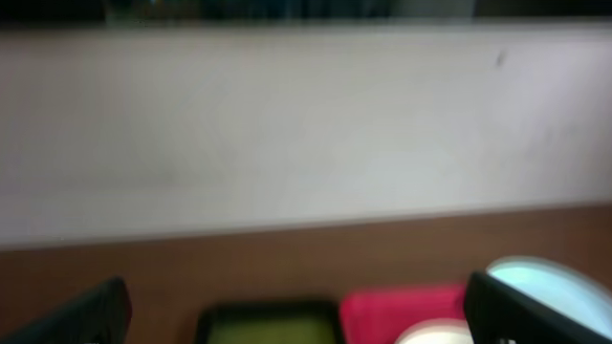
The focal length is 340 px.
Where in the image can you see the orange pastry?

not visible

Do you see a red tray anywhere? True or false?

true

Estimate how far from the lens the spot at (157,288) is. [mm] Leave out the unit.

533

